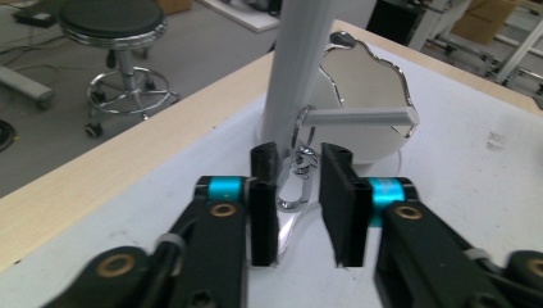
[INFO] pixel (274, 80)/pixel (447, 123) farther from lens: Pixel (447, 123)
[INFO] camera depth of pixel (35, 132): 1.094 meters
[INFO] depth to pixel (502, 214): 0.295 meters
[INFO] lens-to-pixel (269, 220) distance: 0.079 meters
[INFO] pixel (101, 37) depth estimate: 0.797 meters
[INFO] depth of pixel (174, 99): 1.283 meters
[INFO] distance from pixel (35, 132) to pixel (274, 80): 1.353 meters
